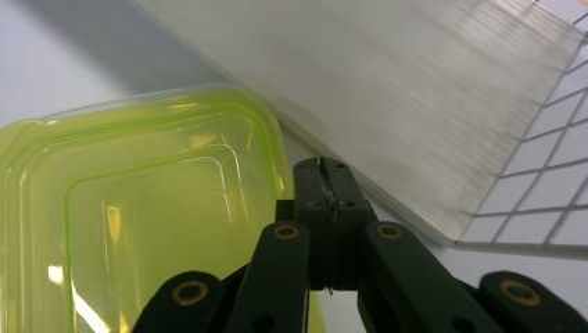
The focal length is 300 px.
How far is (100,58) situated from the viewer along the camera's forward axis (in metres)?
0.178

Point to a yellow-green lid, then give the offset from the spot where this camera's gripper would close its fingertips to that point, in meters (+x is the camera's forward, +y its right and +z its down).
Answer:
(140, 208), offset (0.040, -0.086, 0.015)

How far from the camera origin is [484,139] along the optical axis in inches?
6.33

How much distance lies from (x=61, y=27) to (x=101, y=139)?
0.267ft

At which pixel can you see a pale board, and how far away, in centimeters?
[418,90], 16.6 centimeters

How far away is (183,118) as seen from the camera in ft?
0.550

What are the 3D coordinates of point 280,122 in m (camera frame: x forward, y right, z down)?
(0.170, -0.007, -0.024)

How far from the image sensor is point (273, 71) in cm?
16.5

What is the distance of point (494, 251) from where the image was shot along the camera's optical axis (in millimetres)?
162

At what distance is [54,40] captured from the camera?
0.179 meters

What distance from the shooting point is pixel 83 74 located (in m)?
0.175

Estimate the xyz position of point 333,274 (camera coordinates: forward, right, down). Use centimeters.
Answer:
(7.9, 1.1, 2.8)

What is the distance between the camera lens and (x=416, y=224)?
0.517 feet

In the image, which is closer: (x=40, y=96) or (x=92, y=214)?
(x=92, y=214)

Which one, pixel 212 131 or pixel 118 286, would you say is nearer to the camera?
pixel 118 286

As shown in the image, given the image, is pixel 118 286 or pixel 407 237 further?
pixel 118 286

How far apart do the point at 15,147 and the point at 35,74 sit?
0.049 m

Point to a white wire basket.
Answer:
[548, 182]

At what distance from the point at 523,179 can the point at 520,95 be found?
0.157 feet

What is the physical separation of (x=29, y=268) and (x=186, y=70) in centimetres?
12.6
